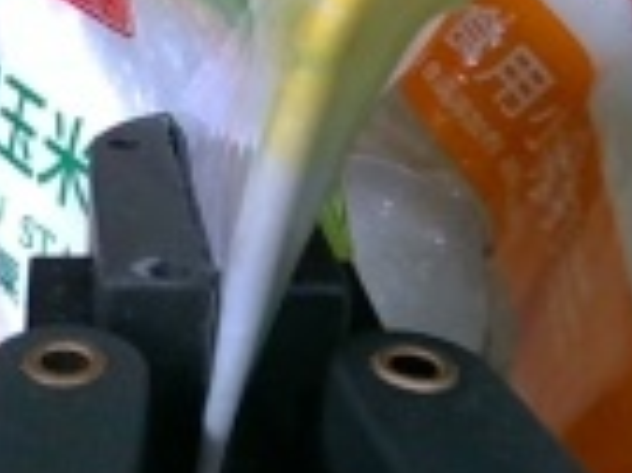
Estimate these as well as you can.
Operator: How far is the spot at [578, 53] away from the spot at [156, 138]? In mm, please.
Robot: It comes to 136 millimeters.
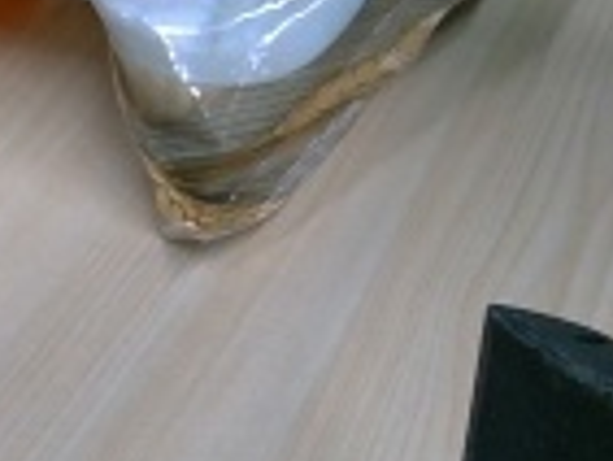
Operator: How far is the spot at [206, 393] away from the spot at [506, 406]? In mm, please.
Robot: It comes to 97 millimeters.
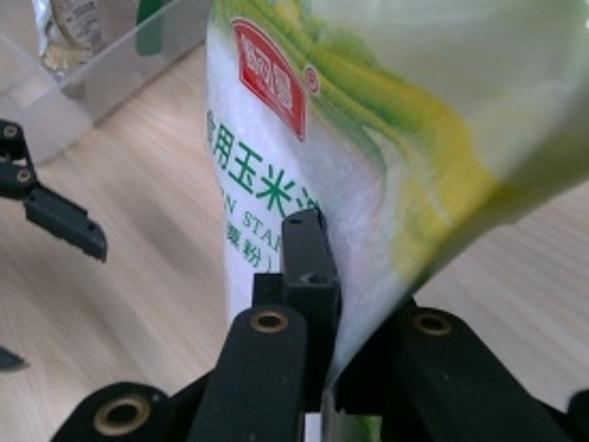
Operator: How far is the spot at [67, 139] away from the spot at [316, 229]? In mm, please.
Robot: It comes to 317 millimeters.
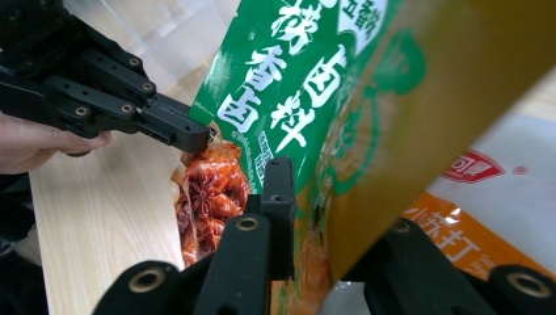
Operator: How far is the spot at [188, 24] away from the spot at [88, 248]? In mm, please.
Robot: It comes to 217 millimeters.
